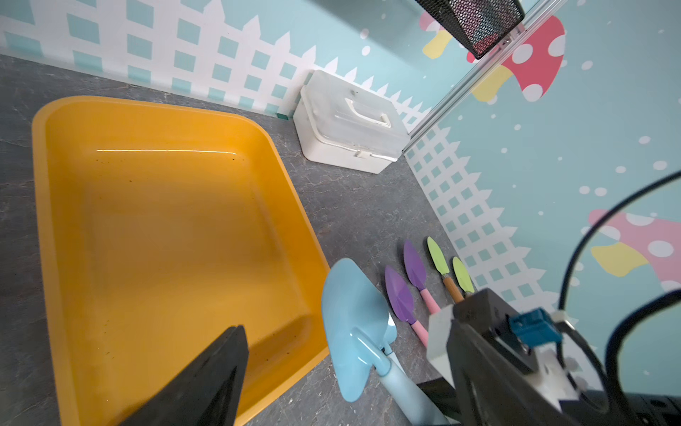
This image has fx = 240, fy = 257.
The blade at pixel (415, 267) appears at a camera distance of 56.3 cm.
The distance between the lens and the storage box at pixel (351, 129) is 49.9 cm.
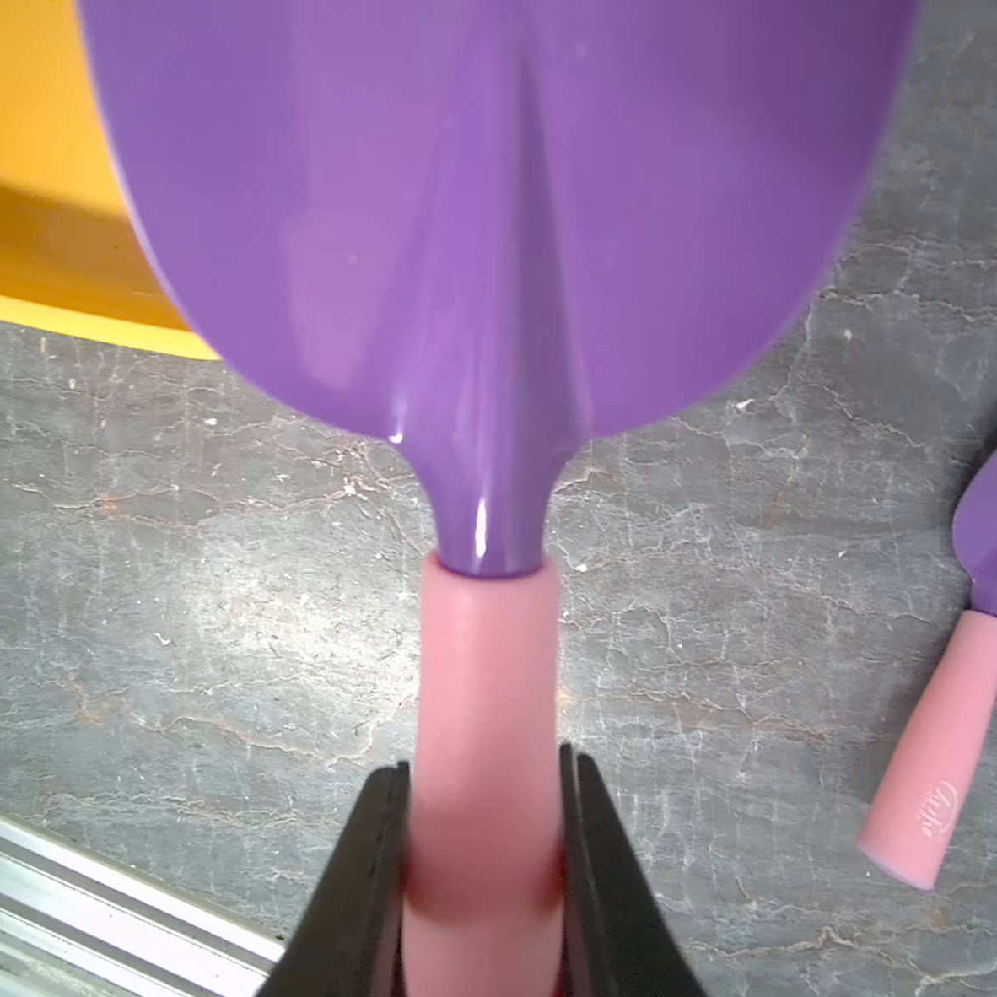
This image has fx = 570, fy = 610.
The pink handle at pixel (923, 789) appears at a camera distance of 21.8 cm.
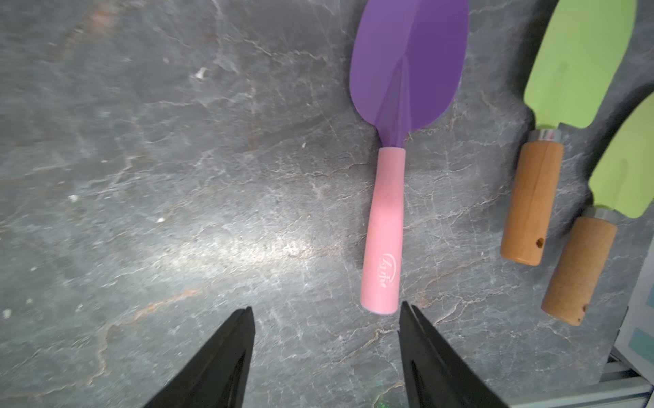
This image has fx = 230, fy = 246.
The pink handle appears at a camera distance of 14.7 cm.
